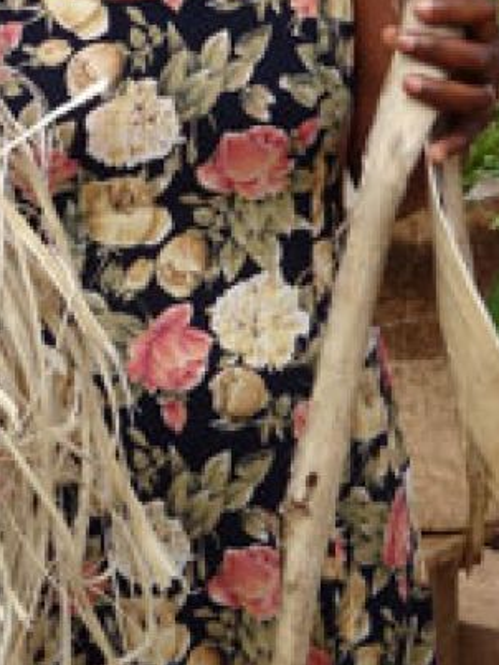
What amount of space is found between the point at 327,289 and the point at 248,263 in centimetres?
7

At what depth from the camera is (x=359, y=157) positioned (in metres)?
1.96

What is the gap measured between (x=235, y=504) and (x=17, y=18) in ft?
1.28

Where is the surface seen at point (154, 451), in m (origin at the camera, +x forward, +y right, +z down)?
(1.88, -0.07, 0.09)

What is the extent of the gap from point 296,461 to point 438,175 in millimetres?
222

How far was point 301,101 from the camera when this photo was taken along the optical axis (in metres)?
1.85

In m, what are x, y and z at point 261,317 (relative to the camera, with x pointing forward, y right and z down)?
(1.89, 0.01, -0.01)

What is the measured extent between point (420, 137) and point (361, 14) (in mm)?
234

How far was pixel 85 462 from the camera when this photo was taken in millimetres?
1735

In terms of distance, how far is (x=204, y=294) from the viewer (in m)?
1.87

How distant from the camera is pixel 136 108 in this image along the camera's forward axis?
183cm

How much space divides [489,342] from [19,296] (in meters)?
0.32

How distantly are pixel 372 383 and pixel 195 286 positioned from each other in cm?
17

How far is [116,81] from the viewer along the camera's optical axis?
1.82 meters

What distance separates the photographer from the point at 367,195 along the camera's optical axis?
1.69 metres

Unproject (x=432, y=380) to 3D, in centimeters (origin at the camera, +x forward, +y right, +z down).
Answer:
(313, 22, 6)

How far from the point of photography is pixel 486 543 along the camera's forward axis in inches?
131

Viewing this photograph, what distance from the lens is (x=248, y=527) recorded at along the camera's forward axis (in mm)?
1915
